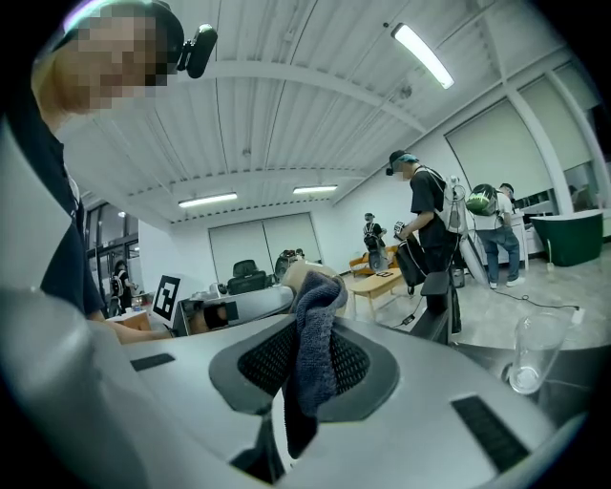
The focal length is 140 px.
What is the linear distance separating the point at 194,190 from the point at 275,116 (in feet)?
6.522

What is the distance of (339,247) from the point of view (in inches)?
199.11

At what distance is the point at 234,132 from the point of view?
5.096 ft

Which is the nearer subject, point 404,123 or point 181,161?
point 181,161

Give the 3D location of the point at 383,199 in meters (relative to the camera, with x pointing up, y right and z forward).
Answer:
(1.120, 1.953, 3.348)

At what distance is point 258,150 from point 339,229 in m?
3.803

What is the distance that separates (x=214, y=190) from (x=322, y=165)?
2446mm

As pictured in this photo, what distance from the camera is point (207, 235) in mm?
3736

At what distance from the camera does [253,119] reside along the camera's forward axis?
146.4 cm

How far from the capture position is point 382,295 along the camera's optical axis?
2290 millimetres

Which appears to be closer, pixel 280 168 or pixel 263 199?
pixel 280 168

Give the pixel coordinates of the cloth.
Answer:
(313, 350)

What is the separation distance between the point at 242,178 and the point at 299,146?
1.192 m

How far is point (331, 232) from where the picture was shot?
198.41 inches

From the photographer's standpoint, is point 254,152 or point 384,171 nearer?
point 254,152

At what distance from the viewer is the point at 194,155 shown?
162.1 centimetres

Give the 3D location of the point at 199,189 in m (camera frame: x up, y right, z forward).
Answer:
(1.005, -2.026, 2.251)

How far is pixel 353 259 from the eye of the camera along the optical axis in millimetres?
4708
